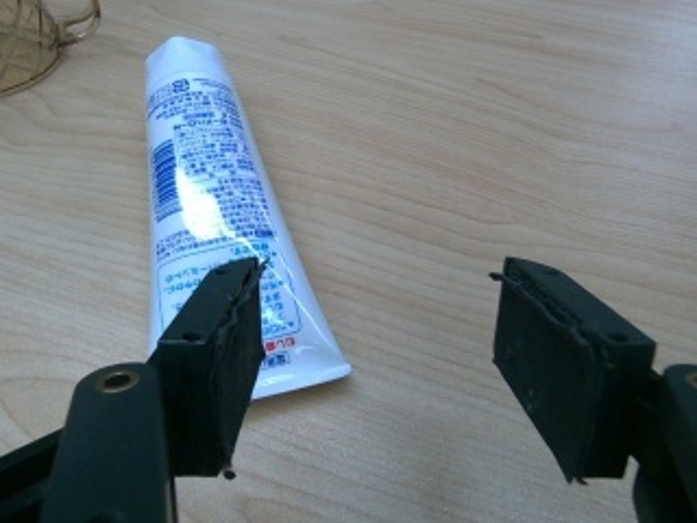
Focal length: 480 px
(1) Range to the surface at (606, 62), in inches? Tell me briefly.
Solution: The camera sees the surface at (606, 62) at a depth of 10.3 in.
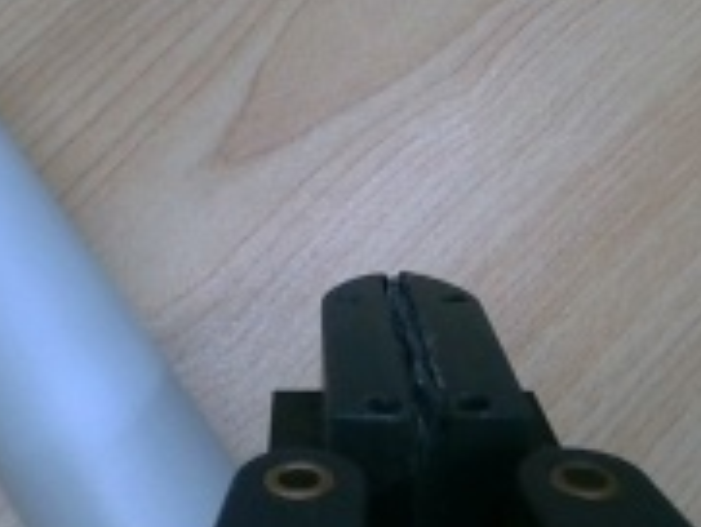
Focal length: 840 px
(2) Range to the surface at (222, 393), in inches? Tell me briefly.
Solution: The camera sees the surface at (222, 393) at a depth of 4.7 in.
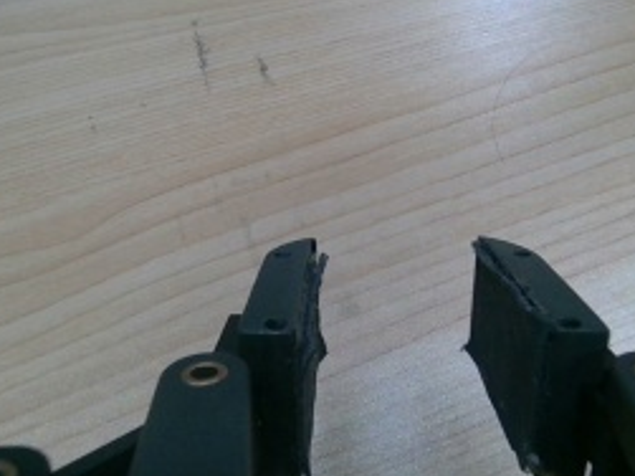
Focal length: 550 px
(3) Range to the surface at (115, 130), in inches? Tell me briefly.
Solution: The camera sees the surface at (115, 130) at a depth of 7.7 in.
